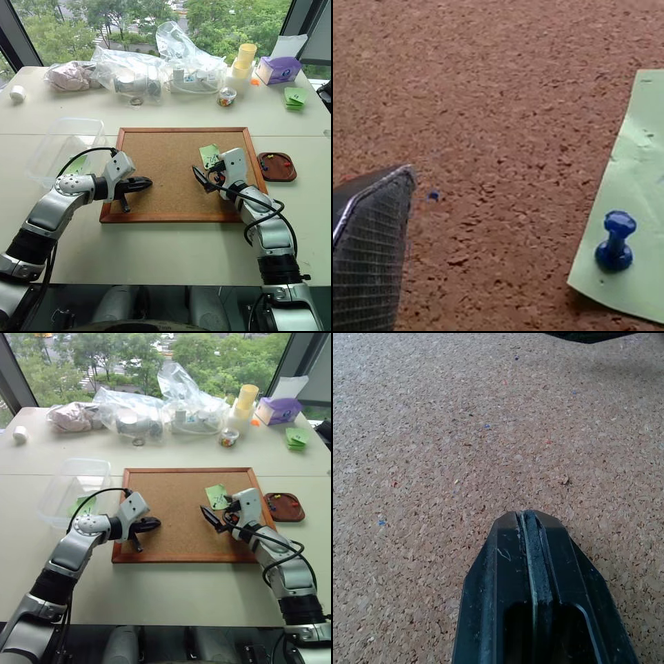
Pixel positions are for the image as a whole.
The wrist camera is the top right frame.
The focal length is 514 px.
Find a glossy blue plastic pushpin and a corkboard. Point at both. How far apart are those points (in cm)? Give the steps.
Glossy blue plastic pushpin: at (613, 240), depth ≈ 10.7 cm
Corkboard: at (377, 38), depth ≈ 18.2 cm
Offset in the image plane ≈ 9.3 cm
Depth offset = 18.2 − 10.7 = 7.5 cm
Distance = √(offset in the image plane² + depth offset²) = √(9.3² + 7.5²) = 11.9 cm
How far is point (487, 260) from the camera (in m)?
0.115
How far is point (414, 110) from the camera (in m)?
0.153
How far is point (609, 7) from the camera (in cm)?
18.5
